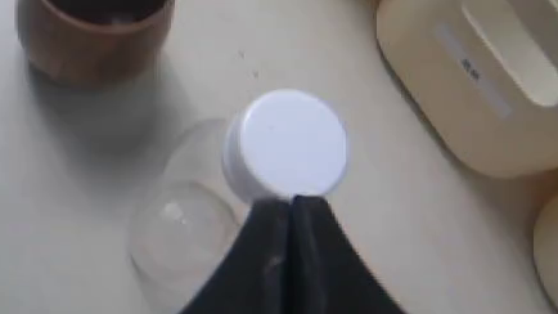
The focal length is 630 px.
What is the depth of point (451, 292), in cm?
37.9
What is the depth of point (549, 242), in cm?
39.3
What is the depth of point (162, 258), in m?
0.323
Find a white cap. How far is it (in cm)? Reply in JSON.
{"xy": [287, 144], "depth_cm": 20.1}
